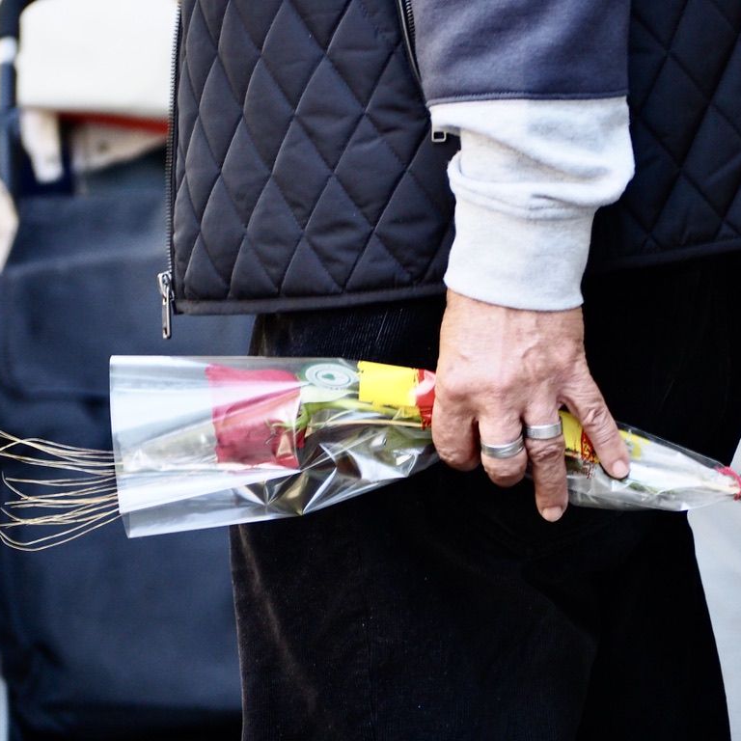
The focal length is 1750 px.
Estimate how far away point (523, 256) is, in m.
1.043
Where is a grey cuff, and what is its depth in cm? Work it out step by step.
Location: (518, 258)
Edge pixels: (449, 254), (586, 261)
Size in the image = √((586 - 449)² + (261 - 254)²) = 137 px
Actual size ≈ 8.2 cm
Depth = focal length · actual size / size in the image = 1750 · 8.2 / 137 = 104.7 cm
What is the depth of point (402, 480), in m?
1.155
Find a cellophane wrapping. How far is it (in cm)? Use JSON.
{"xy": [370, 446], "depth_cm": 116.3}
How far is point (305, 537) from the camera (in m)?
1.176
